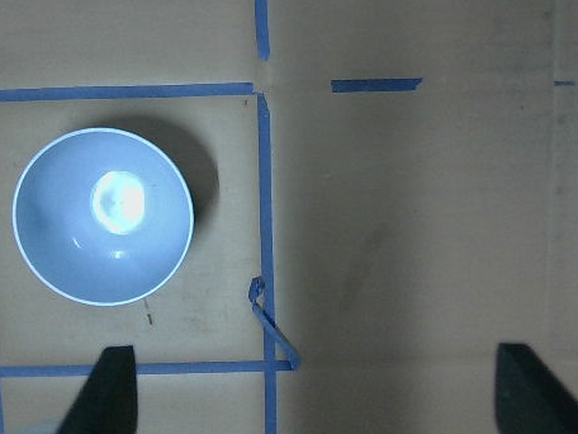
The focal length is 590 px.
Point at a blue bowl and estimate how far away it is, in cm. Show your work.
Pixel: (102, 201)
Edges: (13, 217), (193, 217)
Span in the image = 193 - 13 = 180 px
Real span ~ 13.6 cm
Depth = focal length * real span / span in the image = 590 * 13.6 / 180 = 44.6 cm
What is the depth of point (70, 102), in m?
0.47
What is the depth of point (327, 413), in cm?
50.6
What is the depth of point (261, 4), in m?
0.46
